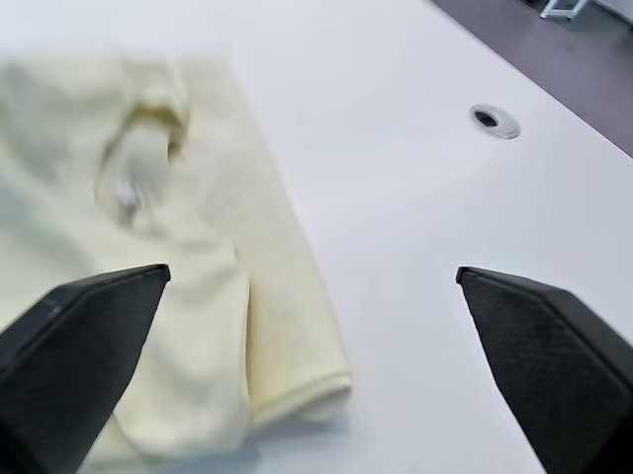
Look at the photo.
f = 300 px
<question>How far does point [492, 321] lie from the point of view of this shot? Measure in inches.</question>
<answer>3.2 in</answer>
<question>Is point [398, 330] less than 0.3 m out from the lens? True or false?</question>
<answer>true</answer>
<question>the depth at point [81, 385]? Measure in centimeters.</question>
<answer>6.3 cm</answer>
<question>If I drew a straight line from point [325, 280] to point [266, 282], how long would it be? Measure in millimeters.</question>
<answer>36 mm</answer>
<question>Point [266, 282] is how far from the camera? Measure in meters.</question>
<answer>0.175 m</answer>
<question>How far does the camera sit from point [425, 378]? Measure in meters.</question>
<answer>0.163 m</answer>
